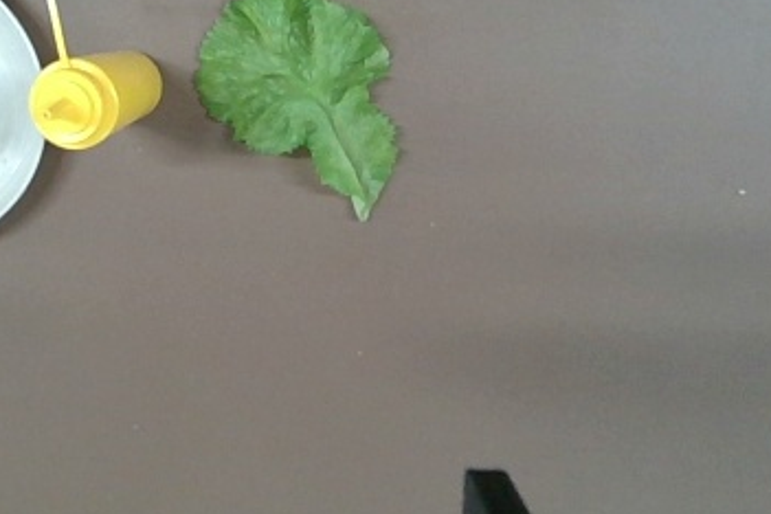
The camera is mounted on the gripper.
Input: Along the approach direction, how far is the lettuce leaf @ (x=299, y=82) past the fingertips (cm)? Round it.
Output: 41
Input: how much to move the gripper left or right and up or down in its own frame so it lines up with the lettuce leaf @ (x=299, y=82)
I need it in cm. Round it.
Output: 3 right / 8 up
